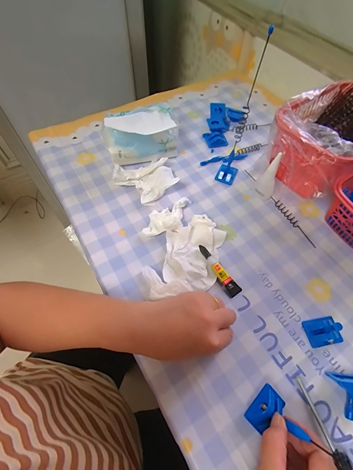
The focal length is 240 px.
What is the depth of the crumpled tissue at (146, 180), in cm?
44.0
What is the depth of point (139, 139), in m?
0.419
